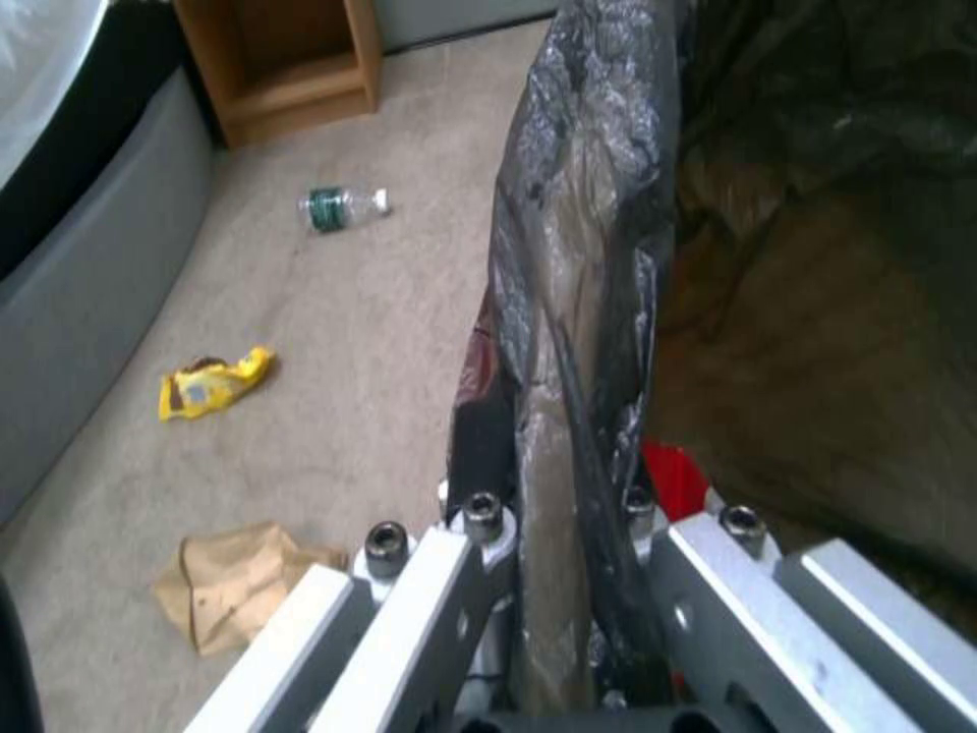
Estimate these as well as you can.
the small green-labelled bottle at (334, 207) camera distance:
99.8cm
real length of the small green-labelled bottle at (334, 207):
17.9cm
